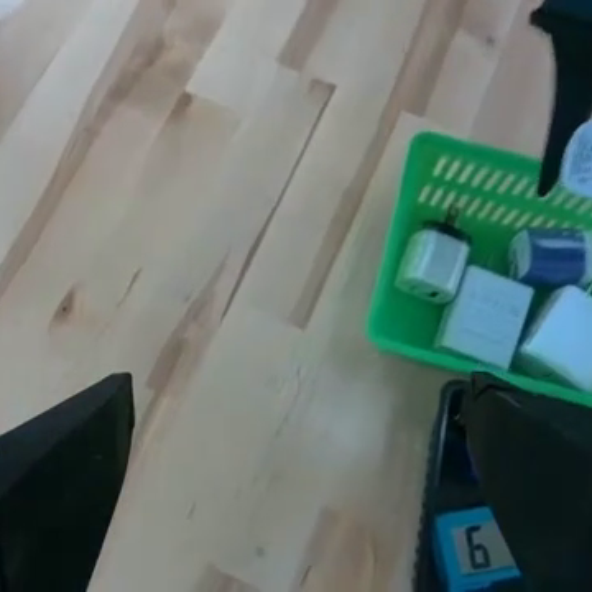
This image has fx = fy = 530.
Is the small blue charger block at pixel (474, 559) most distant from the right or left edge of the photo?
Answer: left
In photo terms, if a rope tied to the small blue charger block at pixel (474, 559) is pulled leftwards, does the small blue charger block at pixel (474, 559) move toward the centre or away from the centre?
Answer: toward the centre
